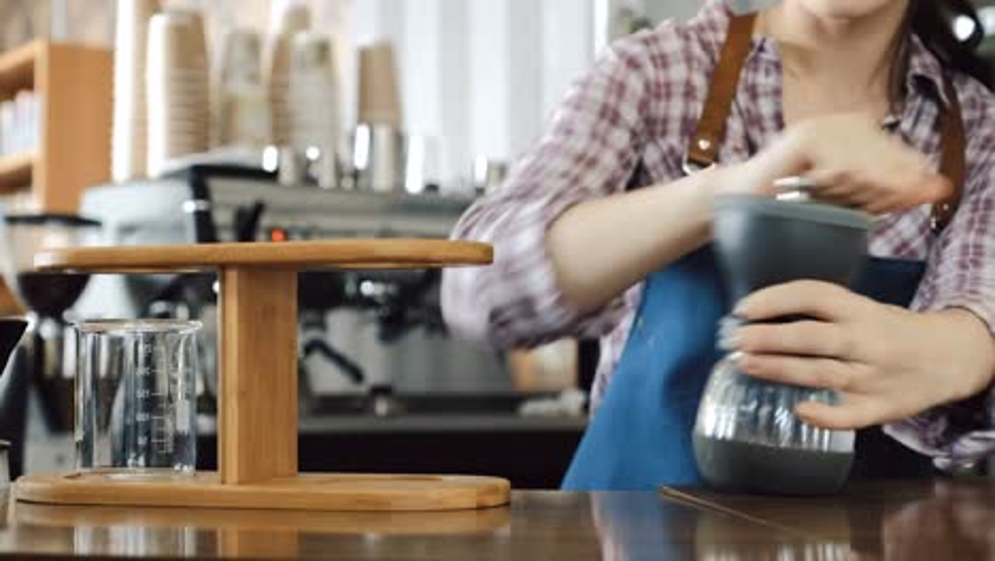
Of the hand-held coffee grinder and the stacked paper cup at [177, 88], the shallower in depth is the hand-held coffee grinder.
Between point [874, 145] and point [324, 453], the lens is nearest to point [874, 145].
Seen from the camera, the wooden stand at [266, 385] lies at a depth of 5 ft.
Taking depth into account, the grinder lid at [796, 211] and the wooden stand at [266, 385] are 1 ft apart.
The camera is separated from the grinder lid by 5 ft.
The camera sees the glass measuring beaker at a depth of 5 ft.
